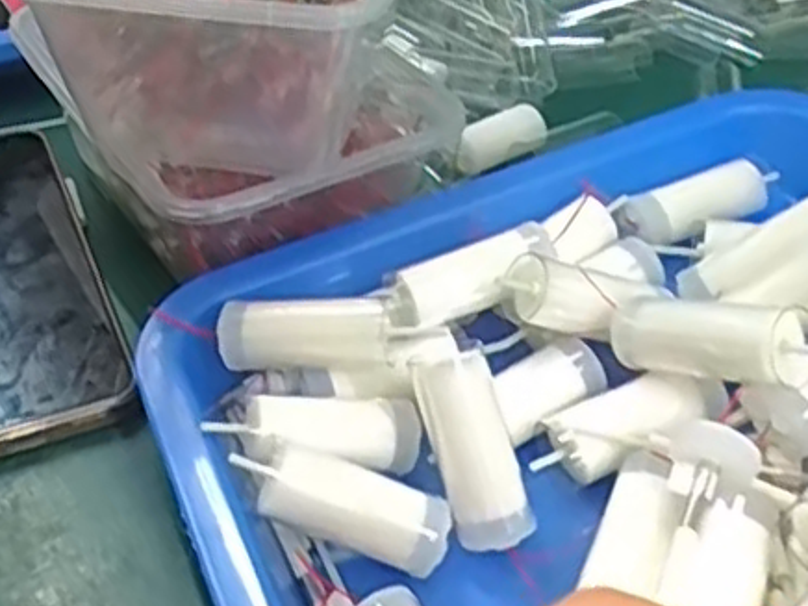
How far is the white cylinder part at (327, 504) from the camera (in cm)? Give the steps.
Edge pixels: (229, 459), (447, 545)
Physical span: about 6.1 cm
Apparent span = sqrt((447 - 229)^2 + (545 - 459)^2) = 234 px
Focal length: about 1050 px
Distance from the camera = focal length * physical span / apparent span = 1050 * 6.1 / 234 = 27.4 cm
